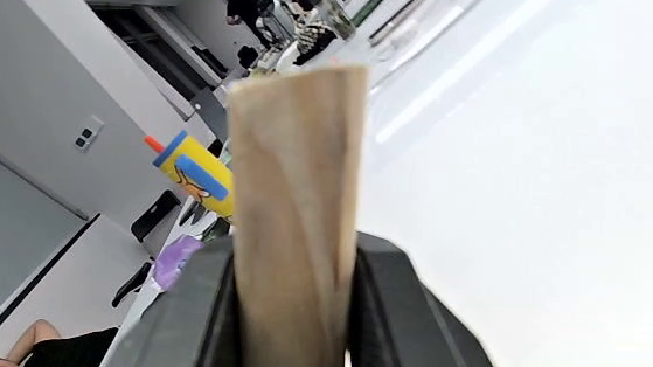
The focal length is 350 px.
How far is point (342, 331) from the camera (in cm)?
7.3
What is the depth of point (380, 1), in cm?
117.7
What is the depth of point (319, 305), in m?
0.07
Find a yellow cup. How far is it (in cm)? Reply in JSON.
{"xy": [187, 163], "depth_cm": 57.2}
